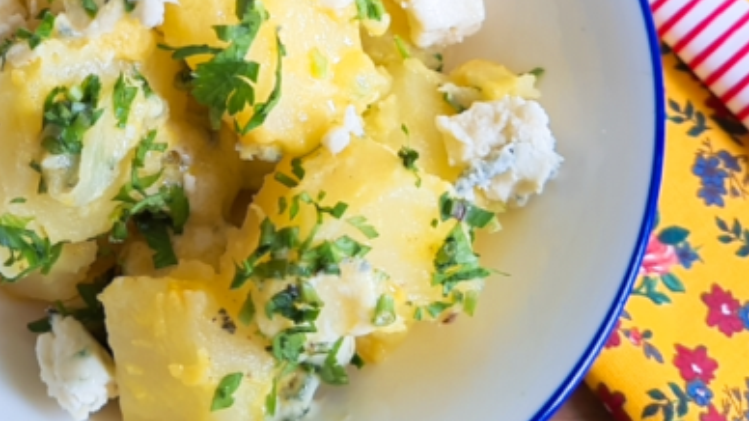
> Camera-to-boiled potato piece near x=298, y=26 range? Roughly is fine. Reply in plain English.
From the look of it, the boiled potato piece near x=298, y=26 is 266 mm from the camera.
> what is distance of the chopped parsley near x=232, y=58 to the camera
Roughly is fine. Reply in plain English.
In camera coordinates, the chopped parsley near x=232, y=58 has a depth of 255 mm.
> Is the crumbled cheese near x=500, y=151 more than 200 mm from where the picture was taken? Return a boolean.
True
> Can you tell how far pixel x=82, y=64 is from the camera? Roughly is fine. Reply in plain English.
The estimated depth of pixel x=82, y=64 from the camera is 258 mm.
